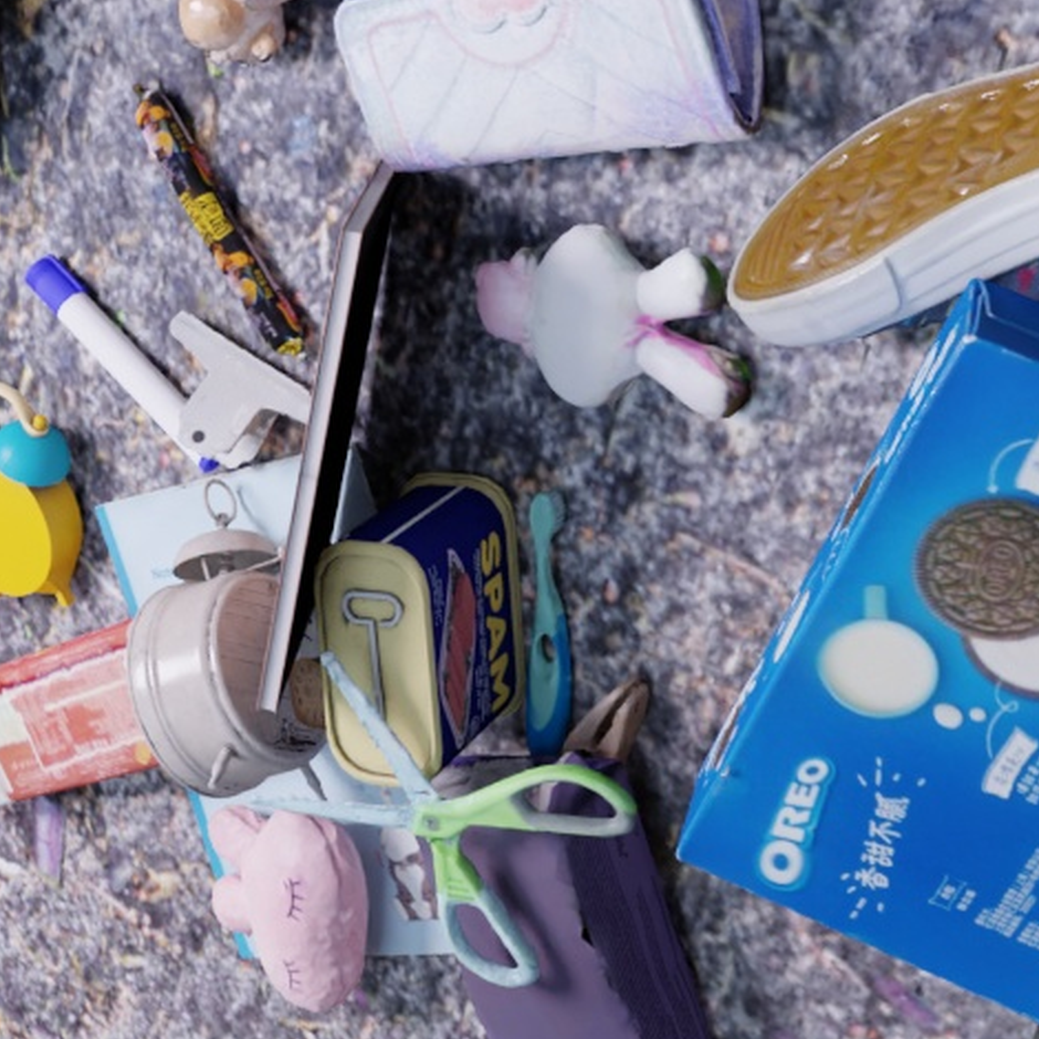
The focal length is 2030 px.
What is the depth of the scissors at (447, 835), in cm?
84.4
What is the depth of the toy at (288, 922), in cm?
100.2
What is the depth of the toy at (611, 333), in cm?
82.1
